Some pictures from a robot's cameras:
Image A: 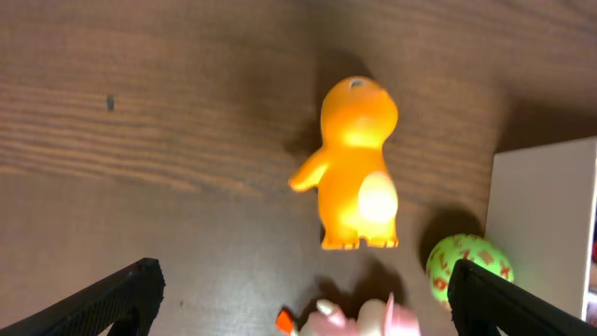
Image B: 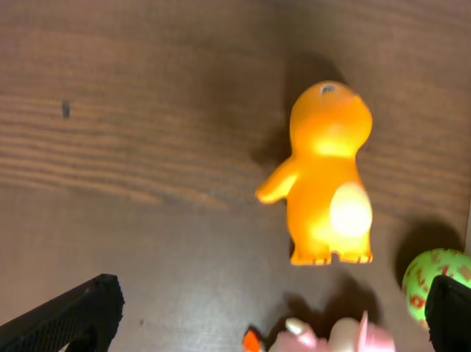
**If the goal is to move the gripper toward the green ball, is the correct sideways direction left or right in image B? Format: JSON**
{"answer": "right"}

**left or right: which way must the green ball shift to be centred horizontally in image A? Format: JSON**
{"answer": "left"}

